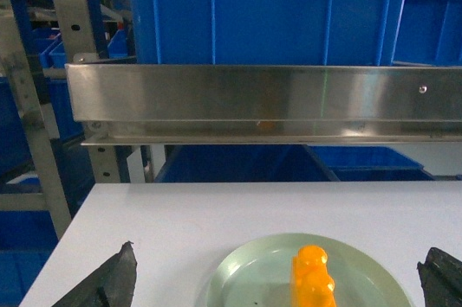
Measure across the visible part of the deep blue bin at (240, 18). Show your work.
True size ≈ 30.6 cm
Edges: (133, 18), (399, 18)
Size in pixels = 399 - 133 = 266 px
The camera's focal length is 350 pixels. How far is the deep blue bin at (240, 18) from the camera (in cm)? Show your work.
Distance from the camera = focal length * true size / size in pixels = 350 * 30.6 / 266 = 40.3 cm
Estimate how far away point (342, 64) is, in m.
0.424
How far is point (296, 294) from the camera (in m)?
0.285
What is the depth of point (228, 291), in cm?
33.0
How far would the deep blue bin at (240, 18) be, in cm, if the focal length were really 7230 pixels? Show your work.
Distance from the camera = focal length * true size / size in pixels = 7230 * 30.6 / 266 = 831.7 cm
